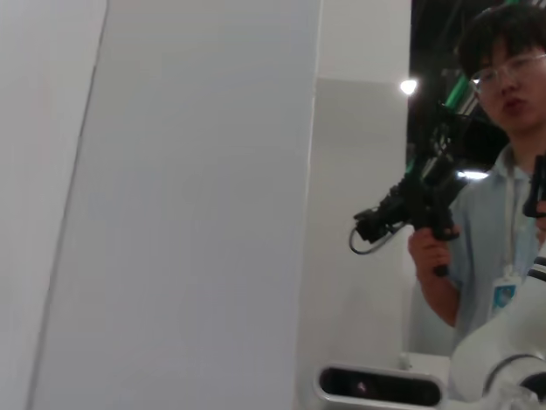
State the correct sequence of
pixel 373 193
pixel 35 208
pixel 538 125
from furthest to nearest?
pixel 373 193, pixel 538 125, pixel 35 208

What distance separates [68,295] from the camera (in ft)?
2.67

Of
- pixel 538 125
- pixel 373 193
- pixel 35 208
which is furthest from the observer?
pixel 373 193

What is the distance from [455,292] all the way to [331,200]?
1.874ft

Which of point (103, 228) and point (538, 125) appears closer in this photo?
point (103, 228)

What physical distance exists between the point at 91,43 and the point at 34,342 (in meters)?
0.47

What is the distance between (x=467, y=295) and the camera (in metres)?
1.06

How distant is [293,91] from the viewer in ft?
2.89

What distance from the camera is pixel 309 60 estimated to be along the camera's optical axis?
89.3cm

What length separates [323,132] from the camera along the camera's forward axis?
162.8cm

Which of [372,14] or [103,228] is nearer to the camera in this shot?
[103,228]

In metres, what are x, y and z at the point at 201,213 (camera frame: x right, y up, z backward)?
(-0.113, -0.014, -0.838)

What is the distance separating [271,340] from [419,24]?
3103mm

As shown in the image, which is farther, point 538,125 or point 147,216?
point 538,125

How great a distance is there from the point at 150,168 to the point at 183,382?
0.33m

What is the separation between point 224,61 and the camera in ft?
2.89

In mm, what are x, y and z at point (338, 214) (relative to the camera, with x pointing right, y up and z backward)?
(195, -29, -1585)

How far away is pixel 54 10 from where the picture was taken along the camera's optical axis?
2.415ft

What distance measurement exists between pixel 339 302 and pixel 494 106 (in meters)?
0.74

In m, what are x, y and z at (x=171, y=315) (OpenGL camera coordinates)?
(-0.154, -0.168, -0.810)

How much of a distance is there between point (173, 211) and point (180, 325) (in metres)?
0.18

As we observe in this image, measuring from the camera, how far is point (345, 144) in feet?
5.34

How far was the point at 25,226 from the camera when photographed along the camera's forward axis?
728mm
